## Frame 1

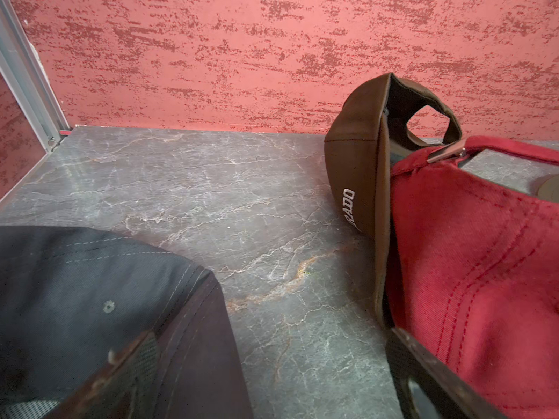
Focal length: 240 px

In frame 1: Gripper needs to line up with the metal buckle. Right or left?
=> right
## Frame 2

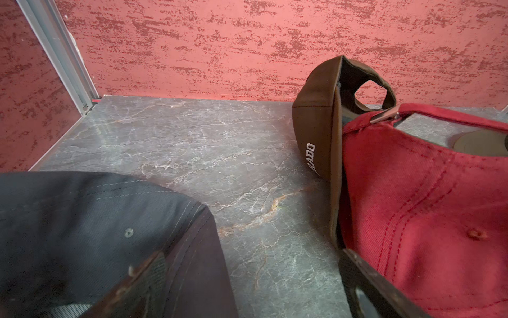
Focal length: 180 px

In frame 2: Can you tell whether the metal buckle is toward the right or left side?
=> right
